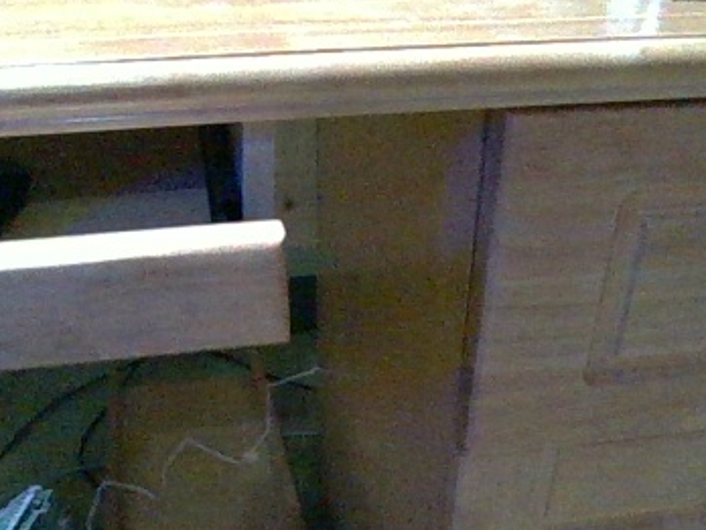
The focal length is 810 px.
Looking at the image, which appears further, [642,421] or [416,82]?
[642,421]

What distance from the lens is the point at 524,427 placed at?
447mm

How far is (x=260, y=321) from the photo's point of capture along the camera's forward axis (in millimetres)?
304

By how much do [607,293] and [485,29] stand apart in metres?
0.14

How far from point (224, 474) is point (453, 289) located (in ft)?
2.17

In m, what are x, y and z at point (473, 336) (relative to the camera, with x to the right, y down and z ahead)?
(0.062, 0.037, 0.418)

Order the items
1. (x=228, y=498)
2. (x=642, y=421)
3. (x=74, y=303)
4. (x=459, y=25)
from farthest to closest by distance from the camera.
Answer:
(x=228, y=498) > (x=642, y=421) > (x=459, y=25) > (x=74, y=303)

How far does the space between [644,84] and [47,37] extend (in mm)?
257

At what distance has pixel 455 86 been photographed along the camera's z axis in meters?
0.34

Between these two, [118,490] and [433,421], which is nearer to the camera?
[433,421]

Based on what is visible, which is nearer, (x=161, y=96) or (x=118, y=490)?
(x=161, y=96)

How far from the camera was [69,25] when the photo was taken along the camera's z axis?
0.38m

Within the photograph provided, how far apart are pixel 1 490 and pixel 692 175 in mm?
1048

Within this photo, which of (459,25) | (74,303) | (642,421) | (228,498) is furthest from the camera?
(228,498)

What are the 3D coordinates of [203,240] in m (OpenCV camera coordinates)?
(-0.055, -0.009, 0.296)

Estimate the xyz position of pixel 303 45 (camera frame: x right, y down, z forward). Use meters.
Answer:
(-0.020, -0.088, 0.334)

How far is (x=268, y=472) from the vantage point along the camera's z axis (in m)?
1.01

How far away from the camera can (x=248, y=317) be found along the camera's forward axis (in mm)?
303

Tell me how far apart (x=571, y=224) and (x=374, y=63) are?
0.13 m

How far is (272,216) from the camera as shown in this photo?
1.174ft

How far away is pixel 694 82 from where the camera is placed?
36.2cm

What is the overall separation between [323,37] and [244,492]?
29.51 inches

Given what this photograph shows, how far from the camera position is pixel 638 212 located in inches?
15.49
